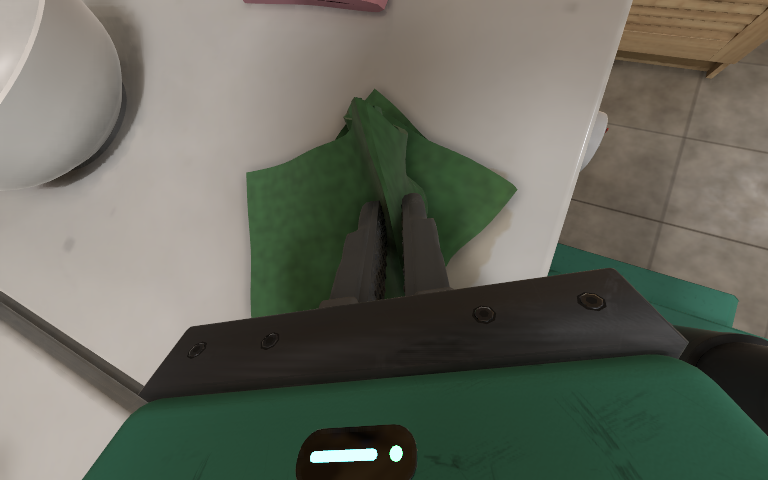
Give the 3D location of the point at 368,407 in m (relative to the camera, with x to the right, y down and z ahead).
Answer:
(-0.003, 0.029, 0.047)

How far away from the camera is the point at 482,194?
15.6 centimetres

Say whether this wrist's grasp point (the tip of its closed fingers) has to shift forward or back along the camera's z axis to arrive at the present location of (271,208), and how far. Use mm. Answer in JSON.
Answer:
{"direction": "forward", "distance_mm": 29}

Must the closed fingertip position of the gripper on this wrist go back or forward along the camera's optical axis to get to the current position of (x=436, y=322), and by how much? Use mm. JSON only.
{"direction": "back", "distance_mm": 93}

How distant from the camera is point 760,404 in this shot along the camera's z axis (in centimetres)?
33.3

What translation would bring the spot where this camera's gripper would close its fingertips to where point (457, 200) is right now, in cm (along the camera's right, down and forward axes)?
(3.7, -0.8, 0.7)

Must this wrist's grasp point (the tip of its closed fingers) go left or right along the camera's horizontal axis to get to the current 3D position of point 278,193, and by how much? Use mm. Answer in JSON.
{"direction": "left", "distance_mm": 76}

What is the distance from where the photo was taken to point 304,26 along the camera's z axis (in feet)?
0.713

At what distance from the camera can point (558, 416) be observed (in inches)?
1.56

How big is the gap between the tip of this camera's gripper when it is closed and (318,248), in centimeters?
5.4

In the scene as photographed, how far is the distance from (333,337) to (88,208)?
11.76 inches

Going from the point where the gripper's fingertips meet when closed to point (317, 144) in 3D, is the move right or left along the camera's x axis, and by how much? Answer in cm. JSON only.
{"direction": "left", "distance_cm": 5.4}

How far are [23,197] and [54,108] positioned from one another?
0.481 feet

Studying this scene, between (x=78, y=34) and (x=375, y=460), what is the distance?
1.005 feet

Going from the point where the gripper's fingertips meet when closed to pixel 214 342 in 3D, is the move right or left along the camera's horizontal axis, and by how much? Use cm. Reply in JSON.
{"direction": "left", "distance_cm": 5.0}

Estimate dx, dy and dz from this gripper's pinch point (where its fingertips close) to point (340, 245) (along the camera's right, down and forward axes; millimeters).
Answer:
(-33, 19, 14)

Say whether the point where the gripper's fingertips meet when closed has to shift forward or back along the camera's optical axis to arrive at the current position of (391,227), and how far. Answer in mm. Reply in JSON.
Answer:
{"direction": "back", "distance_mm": 25}

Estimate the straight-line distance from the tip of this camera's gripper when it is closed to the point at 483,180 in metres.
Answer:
0.055

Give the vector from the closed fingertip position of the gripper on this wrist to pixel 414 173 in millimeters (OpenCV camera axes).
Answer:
(13, -25, 13)

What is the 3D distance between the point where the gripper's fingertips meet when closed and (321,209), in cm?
4.8
